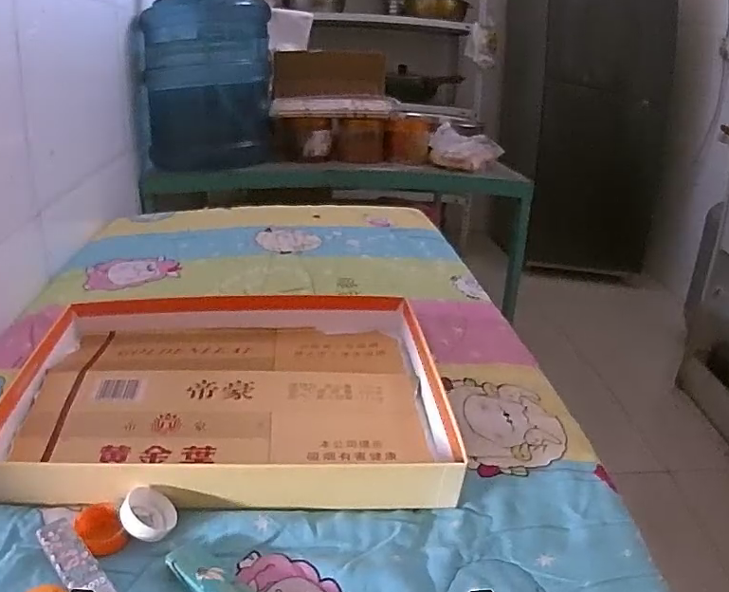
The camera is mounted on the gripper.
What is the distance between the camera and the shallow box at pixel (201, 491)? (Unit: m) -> 0.302
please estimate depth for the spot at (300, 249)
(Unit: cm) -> 73.2
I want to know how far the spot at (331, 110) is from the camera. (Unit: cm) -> 120.9
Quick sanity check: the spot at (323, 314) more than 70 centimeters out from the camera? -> No
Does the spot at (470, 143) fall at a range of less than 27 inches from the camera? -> No
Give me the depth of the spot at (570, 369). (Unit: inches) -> 63.3
